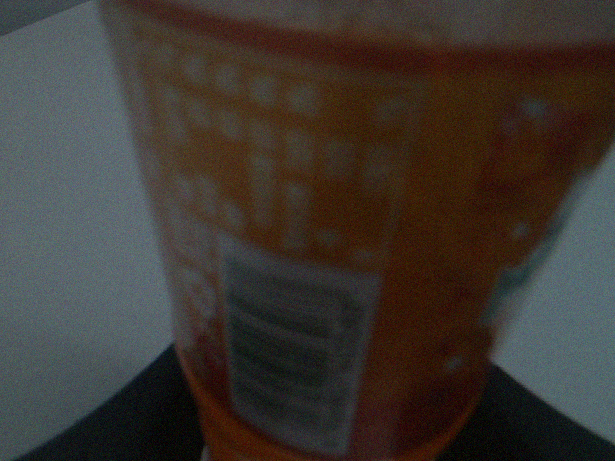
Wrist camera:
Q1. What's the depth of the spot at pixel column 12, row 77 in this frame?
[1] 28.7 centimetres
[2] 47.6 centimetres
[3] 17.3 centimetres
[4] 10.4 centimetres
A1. 1

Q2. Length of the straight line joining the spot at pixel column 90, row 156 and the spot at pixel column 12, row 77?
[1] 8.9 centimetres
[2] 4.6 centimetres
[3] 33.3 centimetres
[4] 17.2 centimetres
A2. 1

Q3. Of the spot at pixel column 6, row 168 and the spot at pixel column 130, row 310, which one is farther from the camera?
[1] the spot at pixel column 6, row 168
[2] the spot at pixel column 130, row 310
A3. 1

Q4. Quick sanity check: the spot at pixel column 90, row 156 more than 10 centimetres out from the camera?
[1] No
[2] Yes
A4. 2

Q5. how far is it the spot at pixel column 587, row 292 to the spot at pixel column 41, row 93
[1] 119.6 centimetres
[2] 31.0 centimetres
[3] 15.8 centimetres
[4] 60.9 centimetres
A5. 2

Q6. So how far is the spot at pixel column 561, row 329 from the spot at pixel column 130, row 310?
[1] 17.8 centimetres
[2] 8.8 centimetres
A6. 1

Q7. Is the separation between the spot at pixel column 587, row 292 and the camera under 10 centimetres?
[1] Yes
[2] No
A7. 2

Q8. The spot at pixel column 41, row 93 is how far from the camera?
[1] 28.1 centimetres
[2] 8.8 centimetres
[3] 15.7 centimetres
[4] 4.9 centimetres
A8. 1

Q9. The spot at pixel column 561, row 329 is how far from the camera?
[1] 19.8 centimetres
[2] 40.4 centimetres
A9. 1

